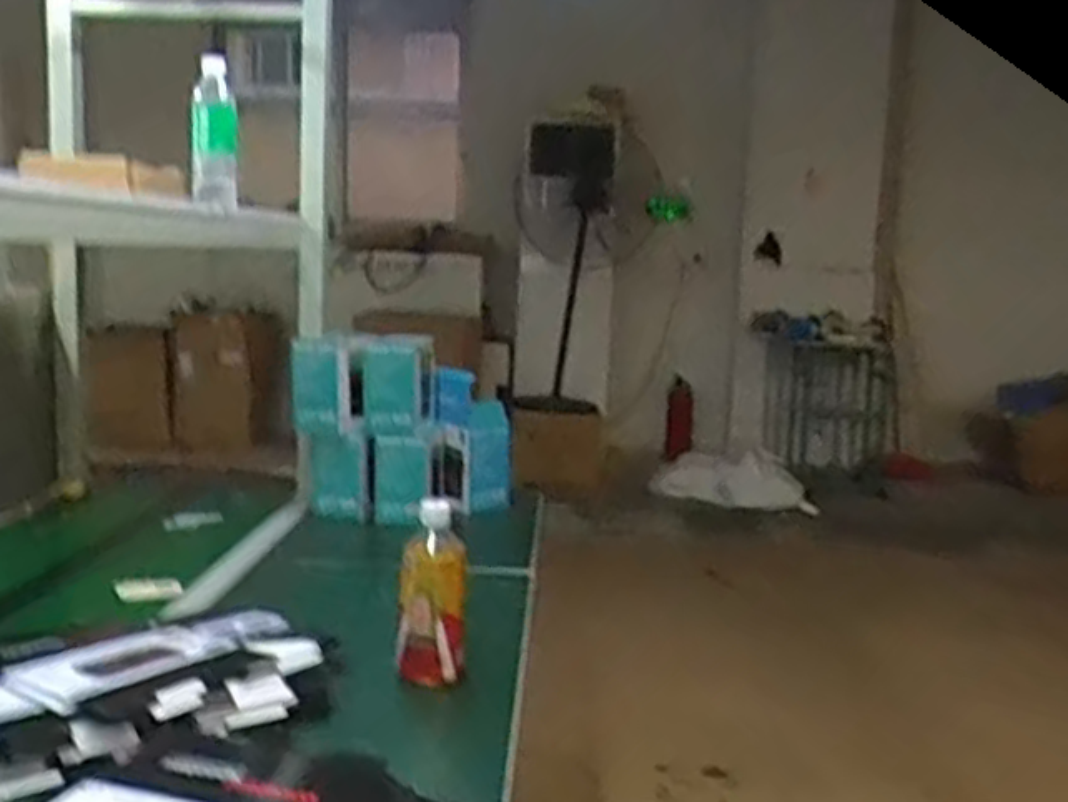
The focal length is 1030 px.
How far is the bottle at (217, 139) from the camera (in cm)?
159.0
